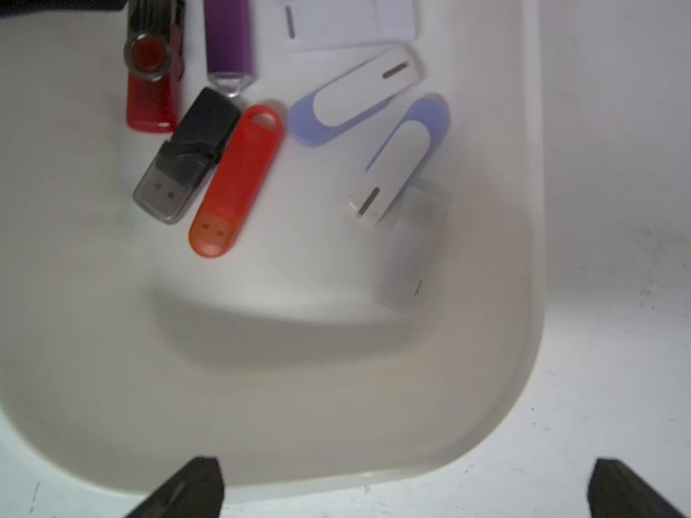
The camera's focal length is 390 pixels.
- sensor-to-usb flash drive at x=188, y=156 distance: 16.2 centimetres
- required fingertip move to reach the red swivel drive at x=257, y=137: 5.8 centimetres to the left, 5.8 centimetres up, 10.5 centimetres forward
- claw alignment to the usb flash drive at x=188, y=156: 8.7 centimetres to the left, 5.2 centimetres up
